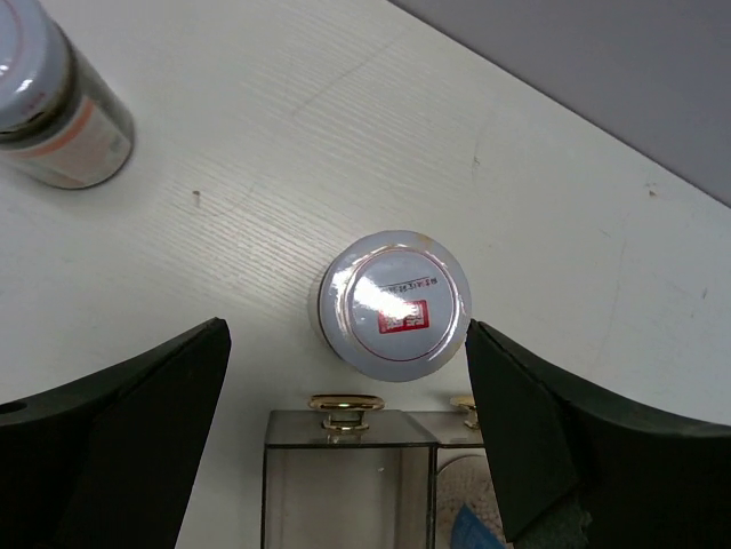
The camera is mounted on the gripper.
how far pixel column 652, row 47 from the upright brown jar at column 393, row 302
20.4 cm
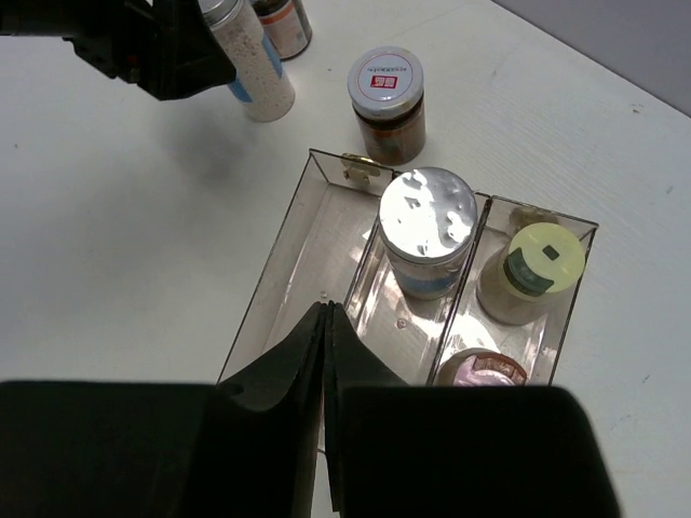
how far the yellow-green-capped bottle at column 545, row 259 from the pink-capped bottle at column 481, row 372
8.3 cm
